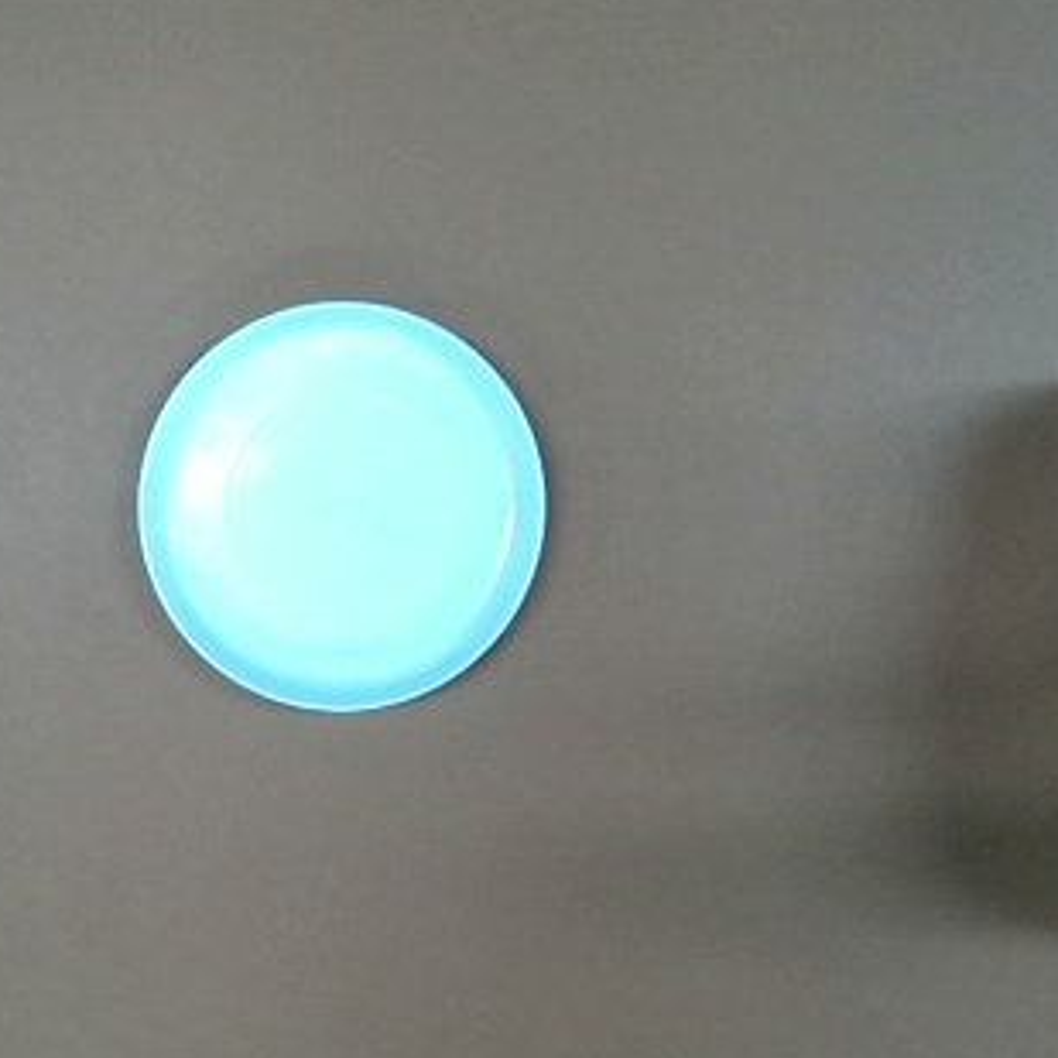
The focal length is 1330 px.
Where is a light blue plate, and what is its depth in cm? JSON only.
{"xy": [344, 477], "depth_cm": 61.6}
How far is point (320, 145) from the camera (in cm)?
61.2
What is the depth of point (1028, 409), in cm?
60.7
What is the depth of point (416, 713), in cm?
62.9
